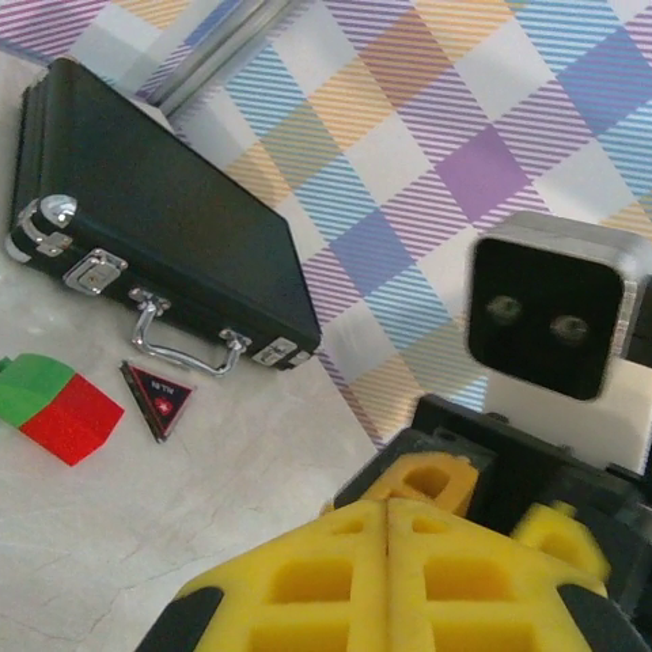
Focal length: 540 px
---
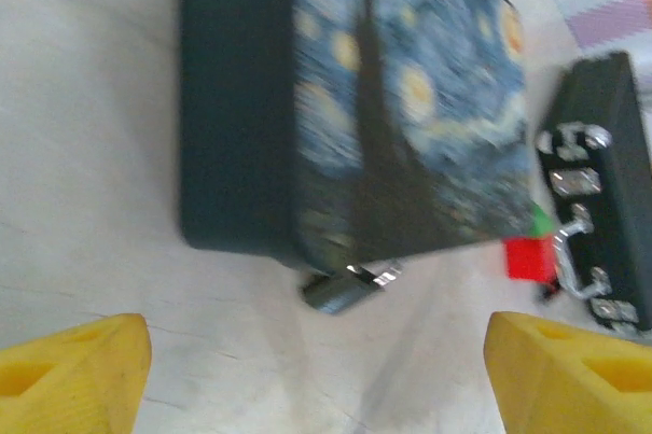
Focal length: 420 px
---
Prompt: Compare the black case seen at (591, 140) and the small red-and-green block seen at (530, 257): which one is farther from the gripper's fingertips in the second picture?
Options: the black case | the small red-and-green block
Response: the black case

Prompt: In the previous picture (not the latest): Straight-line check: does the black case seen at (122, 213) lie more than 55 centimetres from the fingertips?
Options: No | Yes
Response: No

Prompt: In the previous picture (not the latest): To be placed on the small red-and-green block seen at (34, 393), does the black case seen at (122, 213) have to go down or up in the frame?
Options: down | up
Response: down

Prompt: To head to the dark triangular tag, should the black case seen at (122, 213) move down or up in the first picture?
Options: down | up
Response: down

